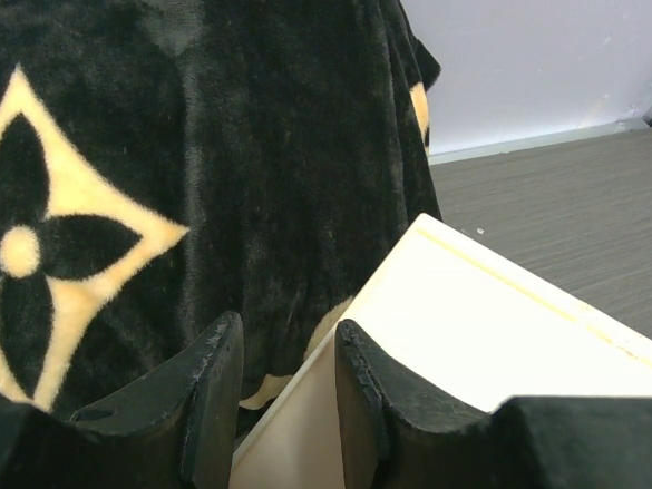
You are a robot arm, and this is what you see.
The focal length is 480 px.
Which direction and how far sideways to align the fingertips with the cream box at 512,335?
It's 6.8 cm to the right.
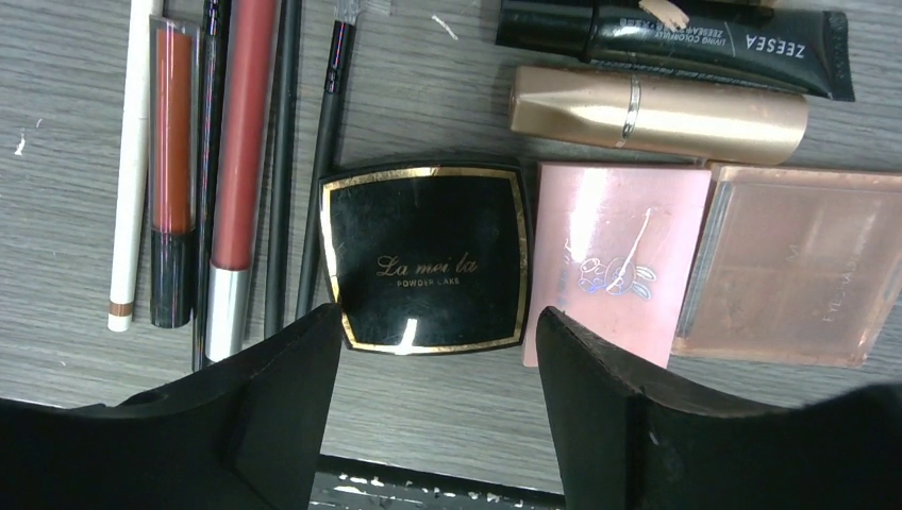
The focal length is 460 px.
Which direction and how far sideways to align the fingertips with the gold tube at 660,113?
It's 6.1 cm to the right.
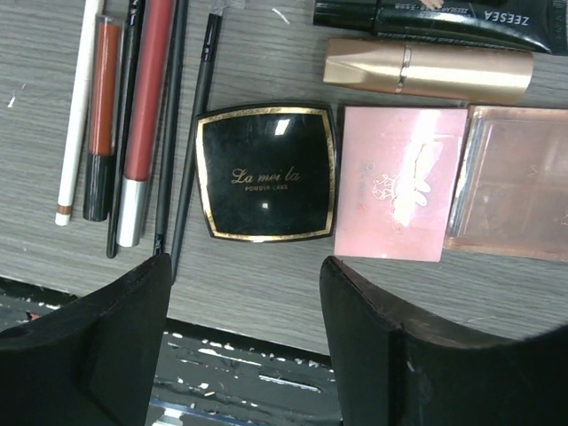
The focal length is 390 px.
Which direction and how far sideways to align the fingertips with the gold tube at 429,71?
It's 7.4 cm to the right.
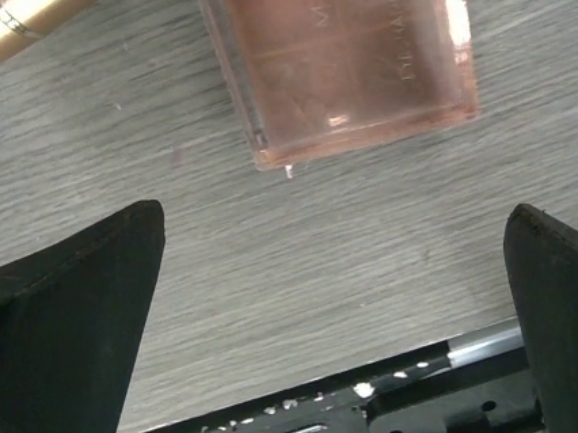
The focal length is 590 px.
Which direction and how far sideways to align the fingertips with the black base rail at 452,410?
It's 4.8 cm to the right.
